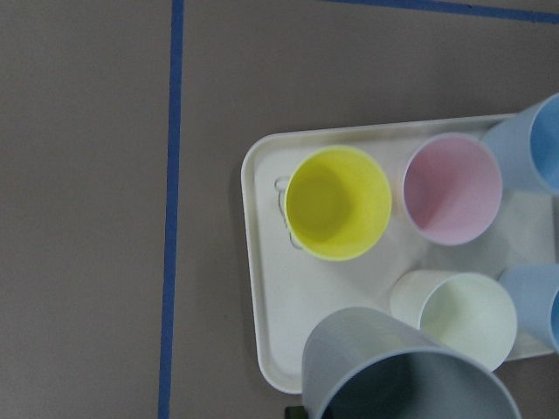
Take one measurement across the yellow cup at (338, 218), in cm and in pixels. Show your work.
Actual size ≈ 8.3 cm
Endpoints: (338, 146), (338, 260)
Apparent size = 260 − 146 = 114 px
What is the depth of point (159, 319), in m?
0.355
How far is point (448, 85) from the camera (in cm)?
38.3
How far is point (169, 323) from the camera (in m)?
0.356
